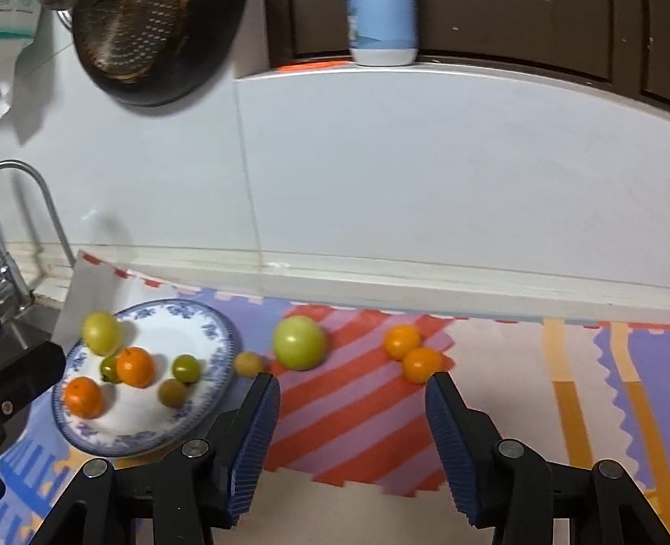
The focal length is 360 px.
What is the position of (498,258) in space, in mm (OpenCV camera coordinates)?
(160, -14, 324)

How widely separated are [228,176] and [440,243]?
0.731 ft

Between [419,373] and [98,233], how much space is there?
1.553ft

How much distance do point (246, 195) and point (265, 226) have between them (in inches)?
1.53

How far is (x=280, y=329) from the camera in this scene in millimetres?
313

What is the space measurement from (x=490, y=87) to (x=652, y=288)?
0.29 metres

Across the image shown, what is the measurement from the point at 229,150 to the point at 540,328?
363mm

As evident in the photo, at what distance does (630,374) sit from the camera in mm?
260

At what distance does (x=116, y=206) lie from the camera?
406mm

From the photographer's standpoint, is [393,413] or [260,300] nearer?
[393,413]

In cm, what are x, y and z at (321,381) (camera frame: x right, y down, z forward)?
(-1.3, 9.7, 30.7)

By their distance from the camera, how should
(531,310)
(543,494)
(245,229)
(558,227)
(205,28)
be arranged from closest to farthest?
(543,494)
(205,28)
(558,227)
(531,310)
(245,229)

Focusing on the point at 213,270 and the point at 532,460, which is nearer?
the point at 532,460

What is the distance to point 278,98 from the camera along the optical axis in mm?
290

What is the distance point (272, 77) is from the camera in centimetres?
27.9

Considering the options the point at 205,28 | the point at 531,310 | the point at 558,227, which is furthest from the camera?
the point at 531,310

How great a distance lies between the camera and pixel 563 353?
0.975 feet

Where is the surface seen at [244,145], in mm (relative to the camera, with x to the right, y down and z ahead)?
(-88, -123, 323)

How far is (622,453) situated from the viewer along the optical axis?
0.642 feet

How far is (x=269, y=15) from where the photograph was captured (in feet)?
0.99

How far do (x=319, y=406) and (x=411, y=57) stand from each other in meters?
0.31

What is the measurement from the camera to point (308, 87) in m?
0.28
